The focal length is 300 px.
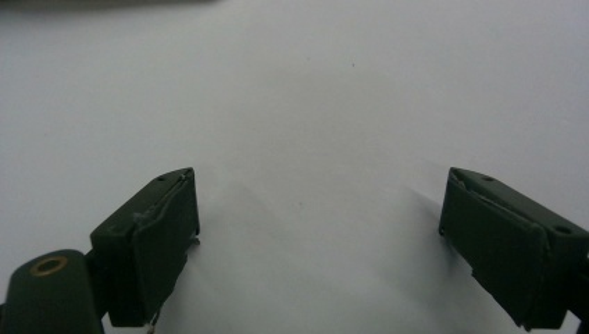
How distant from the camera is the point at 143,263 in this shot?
0.061m

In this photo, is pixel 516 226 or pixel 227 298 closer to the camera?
pixel 516 226

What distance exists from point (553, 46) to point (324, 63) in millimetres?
116

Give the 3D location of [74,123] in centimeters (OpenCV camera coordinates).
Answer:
(-9.0, -1.8, 12.3)

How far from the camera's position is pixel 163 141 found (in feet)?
0.392

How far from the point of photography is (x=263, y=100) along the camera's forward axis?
129 mm

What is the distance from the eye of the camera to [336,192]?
10.9 cm

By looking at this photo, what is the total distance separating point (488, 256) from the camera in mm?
71

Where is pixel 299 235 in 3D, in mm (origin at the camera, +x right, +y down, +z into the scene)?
(2, 23, 102)

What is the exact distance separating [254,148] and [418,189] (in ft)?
0.208

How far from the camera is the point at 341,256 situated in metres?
0.098

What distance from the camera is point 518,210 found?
0.213 ft

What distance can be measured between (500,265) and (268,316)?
63 millimetres

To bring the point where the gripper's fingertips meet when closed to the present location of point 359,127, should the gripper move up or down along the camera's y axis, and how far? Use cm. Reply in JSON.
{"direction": "up", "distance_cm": 2.3}

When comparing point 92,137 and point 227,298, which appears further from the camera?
point 92,137

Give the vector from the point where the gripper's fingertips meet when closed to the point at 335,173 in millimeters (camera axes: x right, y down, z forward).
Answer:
(7, -4, 0)

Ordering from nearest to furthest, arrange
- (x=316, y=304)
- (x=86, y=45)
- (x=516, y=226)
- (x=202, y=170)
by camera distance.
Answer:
(x=516, y=226), (x=316, y=304), (x=202, y=170), (x=86, y=45)

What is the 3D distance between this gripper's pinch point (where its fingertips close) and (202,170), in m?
0.044

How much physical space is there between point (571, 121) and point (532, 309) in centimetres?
10.7

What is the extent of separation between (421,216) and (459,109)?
54 millimetres

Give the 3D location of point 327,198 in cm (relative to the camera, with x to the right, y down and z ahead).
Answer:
(1.2, 1.1, 10.8)

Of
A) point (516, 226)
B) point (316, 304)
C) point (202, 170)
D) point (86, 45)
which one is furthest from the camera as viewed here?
point (86, 45)

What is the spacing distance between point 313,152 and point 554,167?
9.4 centimetres

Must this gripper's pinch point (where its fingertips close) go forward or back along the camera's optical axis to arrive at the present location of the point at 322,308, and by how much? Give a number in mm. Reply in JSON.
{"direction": "back", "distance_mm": 21}

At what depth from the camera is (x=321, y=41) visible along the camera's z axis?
14.8cm

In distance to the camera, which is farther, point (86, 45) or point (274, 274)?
point (86, 45)

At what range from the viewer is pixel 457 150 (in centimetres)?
11.8
